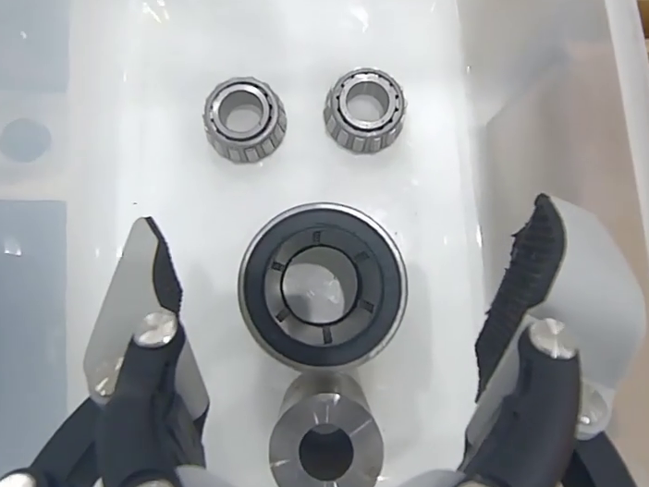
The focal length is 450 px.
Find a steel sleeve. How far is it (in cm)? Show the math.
Pixel: (326, 450)
Edge pixels: (270, 439), (381, 439)
Apparent size = 381 − 270 = 111 px
Actual size ≈ 3.6 cm
Distance from the camera = focal length × actual size / apparent size = 450 × 3.6 / 111 = 14.6 cm
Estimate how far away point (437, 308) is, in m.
0.20
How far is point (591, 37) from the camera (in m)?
0.13
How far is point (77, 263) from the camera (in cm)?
20.1
